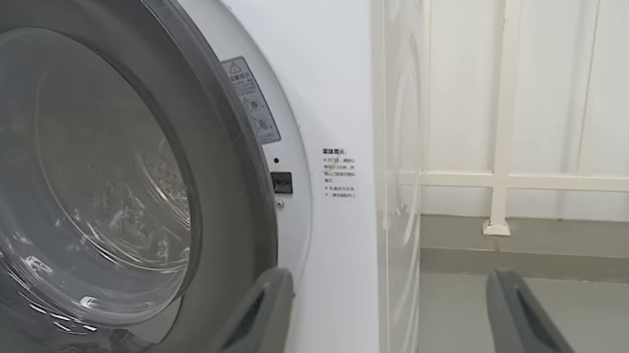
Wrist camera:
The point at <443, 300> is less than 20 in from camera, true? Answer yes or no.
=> no
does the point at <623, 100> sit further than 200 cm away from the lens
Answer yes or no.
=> no
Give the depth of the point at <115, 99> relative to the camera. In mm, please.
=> 542 mm from the camera.
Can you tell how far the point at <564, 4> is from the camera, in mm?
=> 1268 mm or so.
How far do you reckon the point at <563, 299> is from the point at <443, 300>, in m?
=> Close to 0.290 m.
